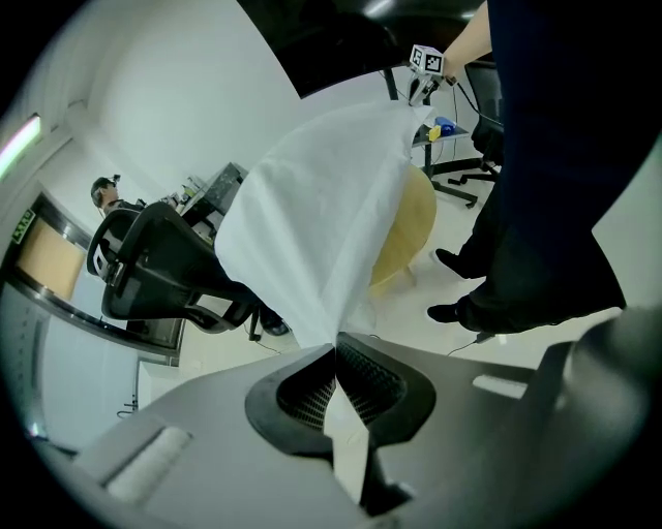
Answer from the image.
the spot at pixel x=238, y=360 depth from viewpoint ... 45.3 inches
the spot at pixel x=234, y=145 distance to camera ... 39.6 inches
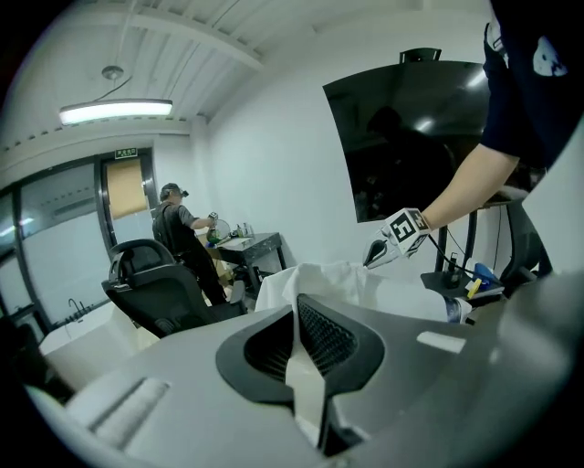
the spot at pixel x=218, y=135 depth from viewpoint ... 64.5 inches
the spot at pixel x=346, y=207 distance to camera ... 41.4 inches
